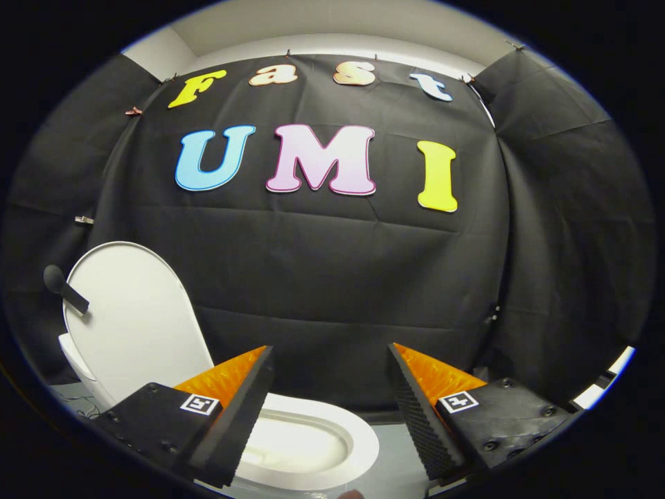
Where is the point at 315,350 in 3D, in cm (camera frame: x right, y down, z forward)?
(-5.7, 38.4, 68.6)

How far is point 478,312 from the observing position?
703 millimetres

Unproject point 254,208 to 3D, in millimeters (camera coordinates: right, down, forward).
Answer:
(-255, -154, 706)

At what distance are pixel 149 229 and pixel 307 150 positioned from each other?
697 millimetres

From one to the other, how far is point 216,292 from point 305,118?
0.795m

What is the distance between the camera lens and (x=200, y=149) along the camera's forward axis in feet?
2.312

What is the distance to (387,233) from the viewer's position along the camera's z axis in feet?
2.338

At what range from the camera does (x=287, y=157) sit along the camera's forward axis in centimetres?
71.7

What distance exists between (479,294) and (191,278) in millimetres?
1042

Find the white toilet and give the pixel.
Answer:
(306, 443)

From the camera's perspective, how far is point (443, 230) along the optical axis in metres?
0.716

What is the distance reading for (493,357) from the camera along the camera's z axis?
24.85 inches

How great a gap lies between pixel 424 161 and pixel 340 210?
15.23 inches

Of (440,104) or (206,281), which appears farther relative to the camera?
(440,104)

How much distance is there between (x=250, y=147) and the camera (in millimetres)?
716

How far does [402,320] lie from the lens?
2.296 ft
